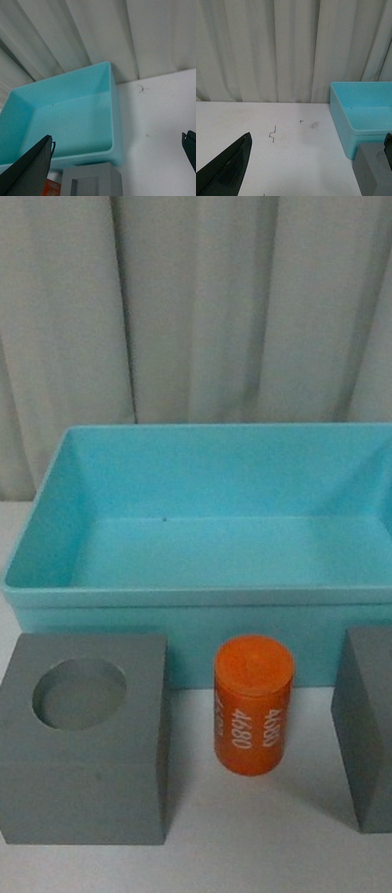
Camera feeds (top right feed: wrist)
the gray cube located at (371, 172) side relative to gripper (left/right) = right
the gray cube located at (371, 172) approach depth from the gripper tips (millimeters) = 105
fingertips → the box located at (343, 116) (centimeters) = 32.2
